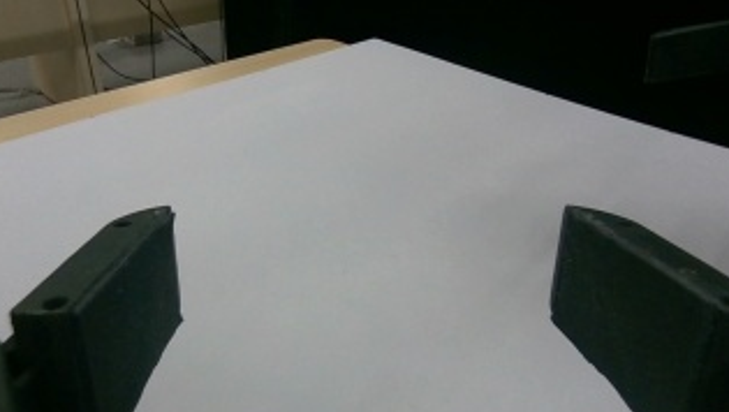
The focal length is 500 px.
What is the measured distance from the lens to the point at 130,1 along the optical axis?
1.535 m

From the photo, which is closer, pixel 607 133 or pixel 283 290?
pixel 283 290

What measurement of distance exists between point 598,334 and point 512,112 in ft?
1.525

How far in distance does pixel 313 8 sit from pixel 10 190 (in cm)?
113.3

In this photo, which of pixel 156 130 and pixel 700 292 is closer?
pixel 700 292

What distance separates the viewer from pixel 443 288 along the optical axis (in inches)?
12.17

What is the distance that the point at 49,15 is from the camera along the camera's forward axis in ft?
4.517

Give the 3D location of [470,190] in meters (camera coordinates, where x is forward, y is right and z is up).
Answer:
(0.400, 0.082, 0.012)

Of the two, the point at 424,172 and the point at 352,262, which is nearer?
the point at 352,262

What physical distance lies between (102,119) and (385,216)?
0.281 meters

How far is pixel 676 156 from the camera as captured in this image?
47.1cm

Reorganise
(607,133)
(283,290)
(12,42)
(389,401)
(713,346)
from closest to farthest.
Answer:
(713,346)
(389,401)
(283,290)
(607,133)
(12,42)

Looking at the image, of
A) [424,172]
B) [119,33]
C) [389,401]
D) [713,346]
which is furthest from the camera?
[119,33]

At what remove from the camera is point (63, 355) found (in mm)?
63

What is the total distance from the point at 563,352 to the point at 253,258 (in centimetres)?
18.5

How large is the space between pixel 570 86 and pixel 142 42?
1689 millimetres

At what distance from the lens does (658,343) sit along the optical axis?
79 mm

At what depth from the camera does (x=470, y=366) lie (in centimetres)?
26.3

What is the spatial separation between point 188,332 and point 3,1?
1.486 meters

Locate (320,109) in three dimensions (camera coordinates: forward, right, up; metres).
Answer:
(0.500, -0.045, 0.096)

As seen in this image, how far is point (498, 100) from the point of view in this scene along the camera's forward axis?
0.553 m

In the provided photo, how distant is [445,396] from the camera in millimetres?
247

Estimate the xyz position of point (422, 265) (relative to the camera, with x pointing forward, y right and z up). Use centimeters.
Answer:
(32.4, 3.6, -3.7)
